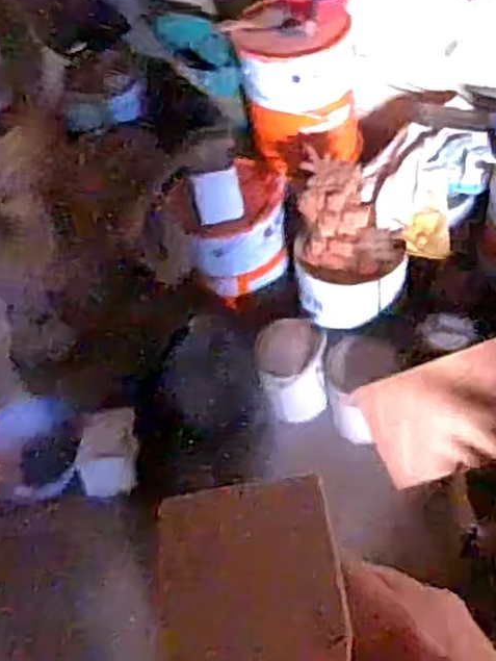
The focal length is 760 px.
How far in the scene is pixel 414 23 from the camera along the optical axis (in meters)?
1.785

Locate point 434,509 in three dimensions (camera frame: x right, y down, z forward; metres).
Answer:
(0.403, 0.378, 1.657)

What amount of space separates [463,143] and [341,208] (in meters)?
0.349

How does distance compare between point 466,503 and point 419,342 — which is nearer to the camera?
point 466,503

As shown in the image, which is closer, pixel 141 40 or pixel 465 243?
pixel 465 243

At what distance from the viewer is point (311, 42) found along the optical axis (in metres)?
1.781

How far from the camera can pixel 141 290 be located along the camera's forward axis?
73.17 inches

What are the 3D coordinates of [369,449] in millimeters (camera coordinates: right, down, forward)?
(281, 264, 1754)

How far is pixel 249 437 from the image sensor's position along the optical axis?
183.7 centimetres

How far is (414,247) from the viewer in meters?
1.846

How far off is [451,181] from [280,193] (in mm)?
436

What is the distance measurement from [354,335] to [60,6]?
46.17 inches

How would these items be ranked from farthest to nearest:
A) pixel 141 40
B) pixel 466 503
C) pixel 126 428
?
pixel 141 40 → pixel 126 428 → pixel 466 503

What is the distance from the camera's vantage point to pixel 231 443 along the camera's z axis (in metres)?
1.833

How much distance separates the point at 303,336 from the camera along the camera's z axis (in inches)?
73.10

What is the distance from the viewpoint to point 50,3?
1.998 m

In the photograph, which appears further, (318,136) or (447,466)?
(318,136)

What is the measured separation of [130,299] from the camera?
1855 mm

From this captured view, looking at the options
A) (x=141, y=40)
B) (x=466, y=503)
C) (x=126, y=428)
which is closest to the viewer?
(x=466, y=503)

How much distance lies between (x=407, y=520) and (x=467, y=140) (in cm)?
89.1

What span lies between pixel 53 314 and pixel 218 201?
463 mm

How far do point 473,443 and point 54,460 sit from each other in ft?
3.079

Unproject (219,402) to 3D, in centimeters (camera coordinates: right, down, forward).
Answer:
(-5.8, 16.0, 184.6)
